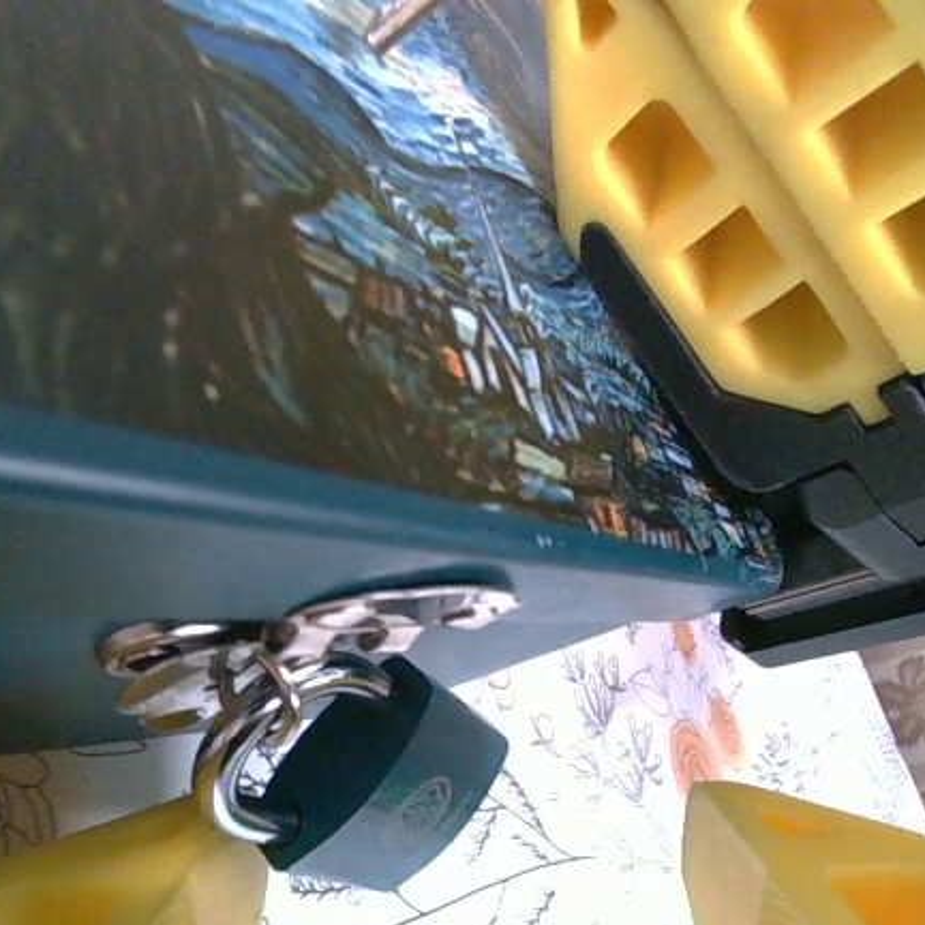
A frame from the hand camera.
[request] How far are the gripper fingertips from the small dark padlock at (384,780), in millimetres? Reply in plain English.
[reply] Measured at the fingertips, my distance to the small dark padlock at (384,780) is 19mm.
